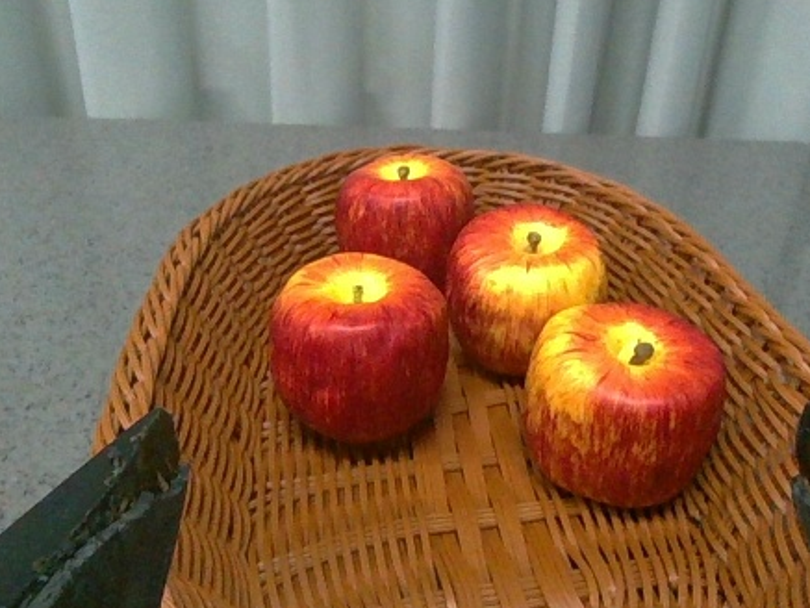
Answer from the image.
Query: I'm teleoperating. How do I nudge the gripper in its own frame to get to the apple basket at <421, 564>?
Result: left: 0.4 cm, down: 14.3 cm, forward: 8.6 cm
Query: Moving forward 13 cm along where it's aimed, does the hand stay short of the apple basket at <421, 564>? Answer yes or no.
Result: no
